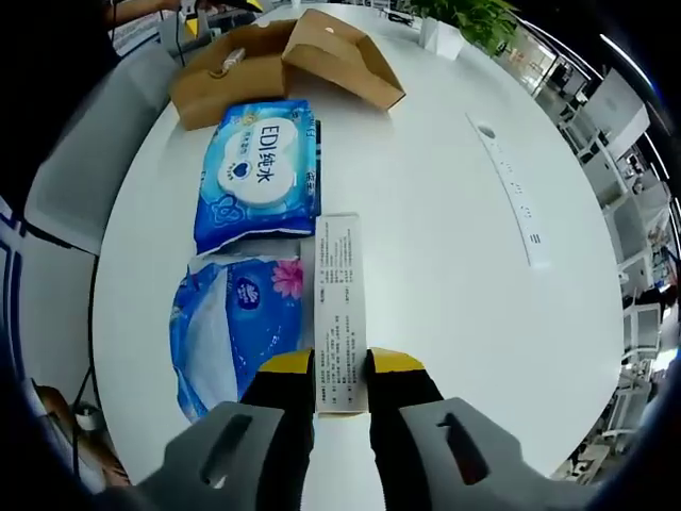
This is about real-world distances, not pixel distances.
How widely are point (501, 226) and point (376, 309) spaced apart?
197 mm

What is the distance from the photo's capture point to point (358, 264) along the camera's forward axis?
134 millimetres

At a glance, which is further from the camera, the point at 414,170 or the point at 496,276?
the point at 414,170

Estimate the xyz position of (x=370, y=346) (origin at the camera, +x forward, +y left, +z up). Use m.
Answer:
(0.174, -0.024, -0.078)

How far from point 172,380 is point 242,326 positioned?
0.426ft

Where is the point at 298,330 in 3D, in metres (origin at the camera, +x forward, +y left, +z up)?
(0.140, 0.029, -0.052)

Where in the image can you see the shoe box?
[281,60]

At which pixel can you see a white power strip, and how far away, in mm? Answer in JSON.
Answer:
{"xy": [511, 191], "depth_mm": 256}

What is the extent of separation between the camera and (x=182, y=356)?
101 millimetres

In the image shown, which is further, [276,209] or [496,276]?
[496,276]

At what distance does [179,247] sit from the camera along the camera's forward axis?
0.184 metres

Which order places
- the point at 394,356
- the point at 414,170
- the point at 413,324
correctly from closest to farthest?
the point at 394,356
the point at 413,324
the point at 414,170

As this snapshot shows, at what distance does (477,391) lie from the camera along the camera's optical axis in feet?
0.534

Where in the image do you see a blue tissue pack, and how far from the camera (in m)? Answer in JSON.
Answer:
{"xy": [228, 319], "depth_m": 0.116}

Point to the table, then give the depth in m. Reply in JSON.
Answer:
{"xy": [447, 319], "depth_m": 0.186}

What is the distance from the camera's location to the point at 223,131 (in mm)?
197

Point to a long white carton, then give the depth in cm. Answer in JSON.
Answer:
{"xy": [338, 287], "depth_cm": 13.1}

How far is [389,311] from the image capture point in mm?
185

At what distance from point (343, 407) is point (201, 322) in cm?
9.5

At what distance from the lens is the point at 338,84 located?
0.712 feet

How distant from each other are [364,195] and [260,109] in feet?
0.525

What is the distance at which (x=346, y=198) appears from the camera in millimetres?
219
